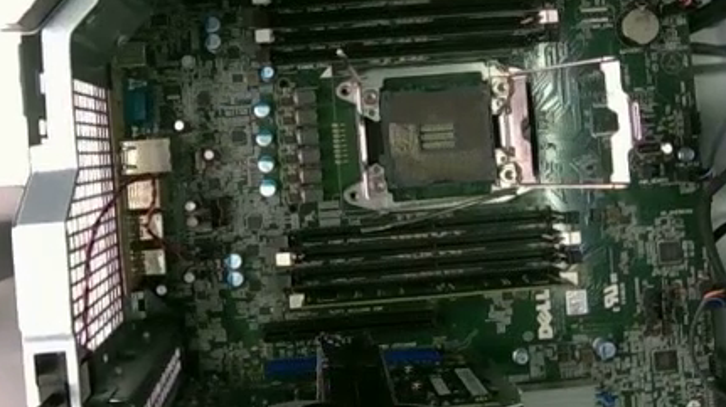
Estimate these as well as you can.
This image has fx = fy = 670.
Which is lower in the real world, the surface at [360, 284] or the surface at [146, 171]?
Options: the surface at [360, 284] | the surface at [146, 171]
the surface at [360, 284]
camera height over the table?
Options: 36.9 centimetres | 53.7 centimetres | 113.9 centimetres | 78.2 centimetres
36.9 centimetres
